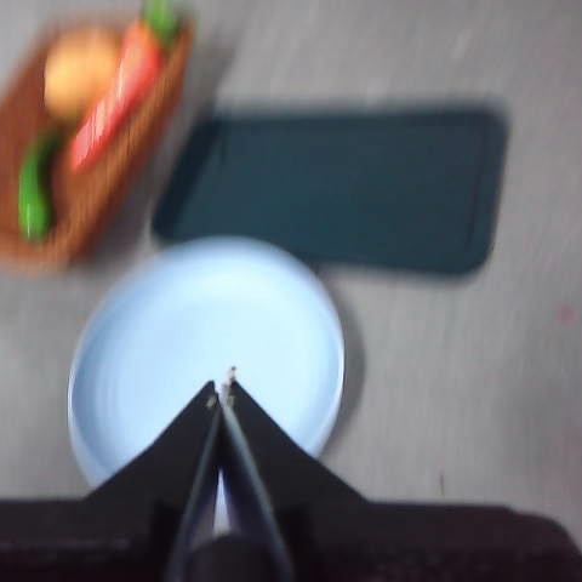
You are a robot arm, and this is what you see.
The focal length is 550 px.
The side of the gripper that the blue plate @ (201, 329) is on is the left.
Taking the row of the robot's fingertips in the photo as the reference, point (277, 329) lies above it.
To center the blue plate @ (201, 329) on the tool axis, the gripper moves 16 millimetres left and 109 millimetres down.
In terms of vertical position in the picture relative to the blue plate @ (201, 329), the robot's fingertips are further down.
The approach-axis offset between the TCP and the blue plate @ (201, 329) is 277 millimetres.
